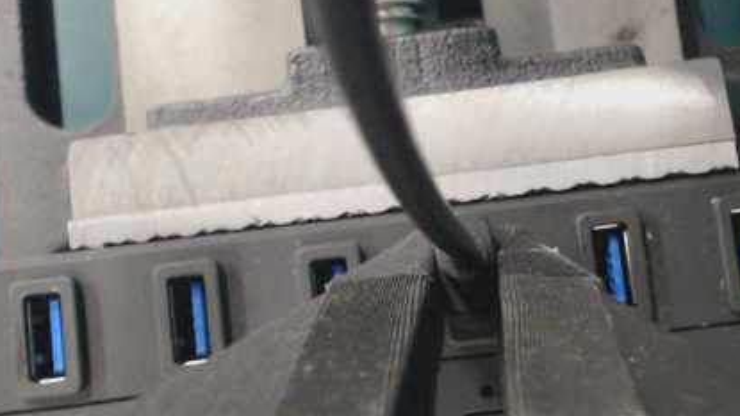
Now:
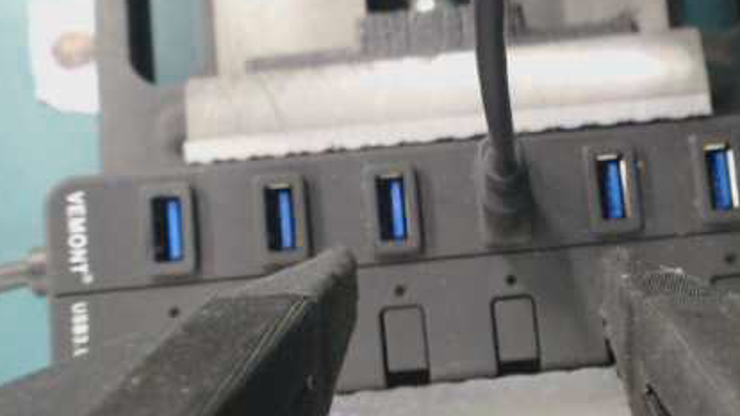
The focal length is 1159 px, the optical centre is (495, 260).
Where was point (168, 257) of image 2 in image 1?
[48, 373]
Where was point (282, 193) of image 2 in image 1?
[194, 284]
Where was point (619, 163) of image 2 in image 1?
[622, 234]
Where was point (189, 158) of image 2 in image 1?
[74, 241]
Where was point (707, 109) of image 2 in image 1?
[732, 161]
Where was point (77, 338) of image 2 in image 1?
out of view
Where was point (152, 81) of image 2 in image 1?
[58, 123]
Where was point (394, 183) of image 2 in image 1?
[336, 267]
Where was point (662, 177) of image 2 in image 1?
[678, 251]
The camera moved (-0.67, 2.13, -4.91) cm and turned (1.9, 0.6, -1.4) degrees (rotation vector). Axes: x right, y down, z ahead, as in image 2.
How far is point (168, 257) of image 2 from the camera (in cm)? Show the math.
Match in image 1: (48, 373)
Lens distortion: small
Corrected for the turn = (48, 373) rotated by (-1.9, -0.6, 1.4) degrees = (29, 401)
Shift in y = 401 − 257 = 144 px
Pixels from centre = 401 − 260 = 141 px
Depth = (focal length × move down − pixels from centre × move ahead) ÷ shift = (1159 × 2.13 − 141 × (-4.91)) ÷ 144 = (2468.67 − (-692.31)) ÷ 144 = 3160.98 ÷ 144 = 22.0 cm
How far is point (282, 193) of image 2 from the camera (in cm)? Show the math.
Match in image 1: (194, 284)
Lens distortion: small
Corrected for the turn = (194, 284) rotated by (-1.9, -0.6, 1.4) degrees = (180, 315)
Shift in y = 315 − 193 = 122 px
Pixels from centre = 315 − 260 = 55 px
Depth = (focal length × move down − pixels from centre × move ahead) ÷ shift = (1159 × 2.13 − 55 × (-4.91)) ÷ 122 = (2468.67 − (-270.05)) ÷ 122 = 2738.72 ÷ 122 = 22.4 cm
